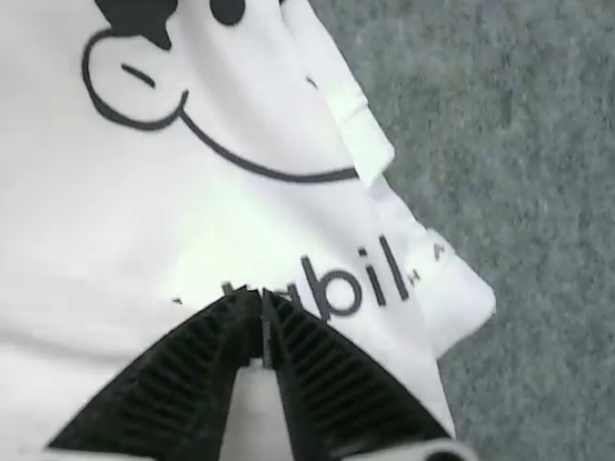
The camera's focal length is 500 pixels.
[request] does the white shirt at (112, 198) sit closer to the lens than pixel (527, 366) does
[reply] yes
